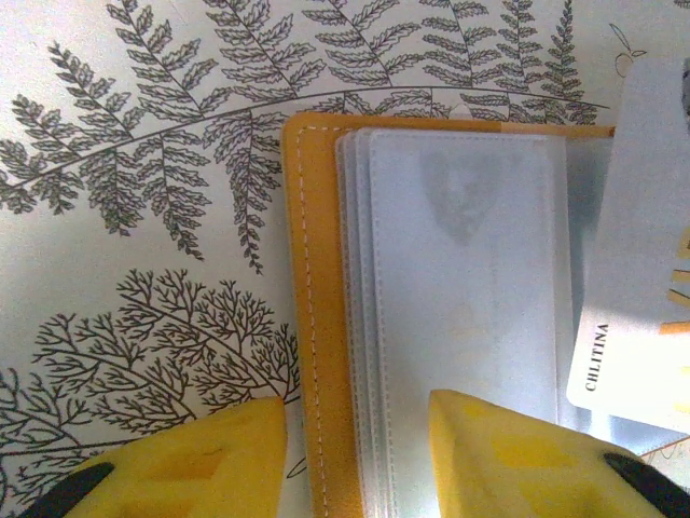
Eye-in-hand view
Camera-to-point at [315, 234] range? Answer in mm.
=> 90 mm
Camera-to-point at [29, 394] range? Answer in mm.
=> 78 mm
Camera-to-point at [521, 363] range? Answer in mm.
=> 107 mm
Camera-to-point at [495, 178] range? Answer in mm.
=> 102 mm
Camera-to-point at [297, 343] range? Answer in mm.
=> 96 mm
